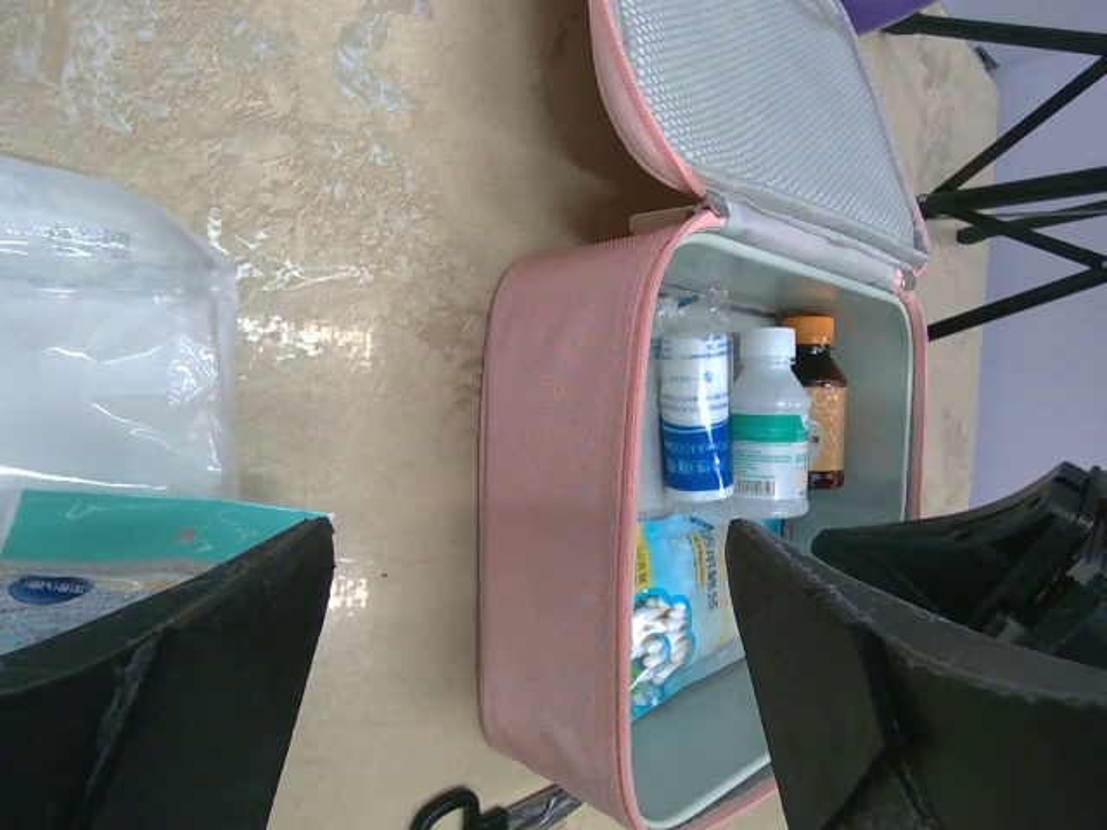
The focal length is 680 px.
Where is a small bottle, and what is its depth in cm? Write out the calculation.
Pixel: (820, 376)
Edge pixels: (811, 316), (835, 487)
Size in the image = √((835 - 811)² + (487 - 316)²) = 173 px
Real size ≈ 10.1 cm
Distance = focal length × real size / size in the image = 680 × 10.1 / 173 = 39.7 cm
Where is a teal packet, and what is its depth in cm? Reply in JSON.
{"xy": [82, 554], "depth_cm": 16.3}
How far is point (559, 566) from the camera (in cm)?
23.3
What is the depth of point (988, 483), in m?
0.760
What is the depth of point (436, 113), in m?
0.249
